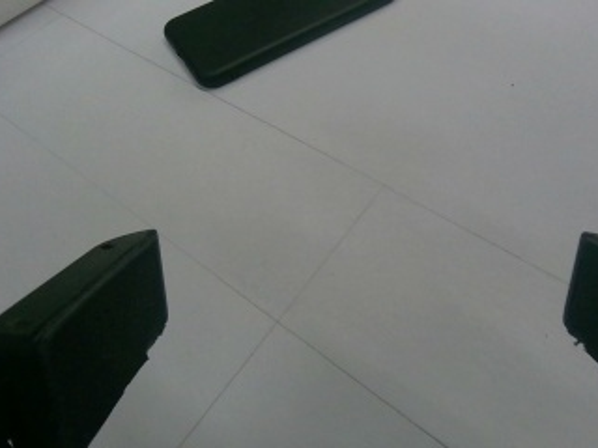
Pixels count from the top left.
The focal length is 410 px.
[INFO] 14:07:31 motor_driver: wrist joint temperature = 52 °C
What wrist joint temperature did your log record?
The log recorded a wrist joint temperature of 52 °C.
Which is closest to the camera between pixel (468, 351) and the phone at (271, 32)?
pixel (468, 351)
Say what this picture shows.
It shows a dark, flat, rounded-cornered object lying on a white surface marked with thin lines, with my two dark gripper fingers in view.
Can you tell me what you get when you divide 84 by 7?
84 divided by 7 is 12.
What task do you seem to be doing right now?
I seem to be moving my open gripper over a white surface, perhaps to pick up the dark flat object on it.
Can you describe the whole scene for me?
I'm looking down at a pale surface crossed by thin straight lines. A dark, flat object with rounded corners lies at the top edge, partly out of view. My dark gripper fingers are spread apart at the left and right, with nothing between them.
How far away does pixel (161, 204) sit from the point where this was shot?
23.6 centimetres
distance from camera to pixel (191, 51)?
28.3 centimetres
